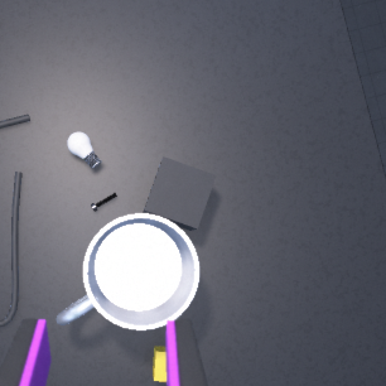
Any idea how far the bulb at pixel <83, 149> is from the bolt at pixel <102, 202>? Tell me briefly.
I get 50 mm.
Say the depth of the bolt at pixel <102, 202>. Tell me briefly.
461 mm from the camera.
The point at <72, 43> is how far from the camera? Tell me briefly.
Roughly 479 mm from the viewpoint.
